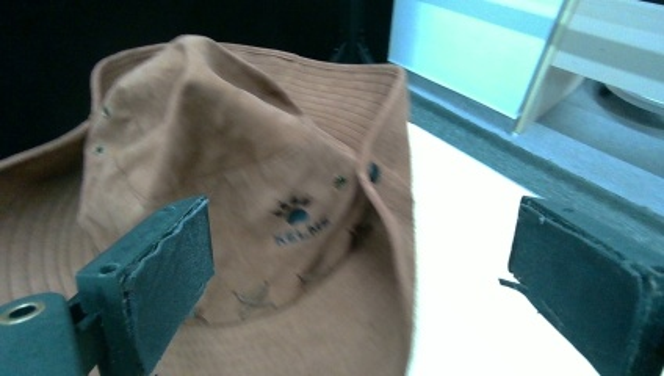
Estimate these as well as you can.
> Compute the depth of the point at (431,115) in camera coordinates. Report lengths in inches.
About 66.1 in.
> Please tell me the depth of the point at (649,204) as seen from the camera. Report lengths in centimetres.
About 121.9 cm.
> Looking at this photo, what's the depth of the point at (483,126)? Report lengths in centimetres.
About 156.1 cm.
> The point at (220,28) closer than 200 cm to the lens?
Yep.
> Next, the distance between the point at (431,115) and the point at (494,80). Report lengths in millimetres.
About 319 mm.
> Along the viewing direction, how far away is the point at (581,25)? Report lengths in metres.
About 1.158 m.
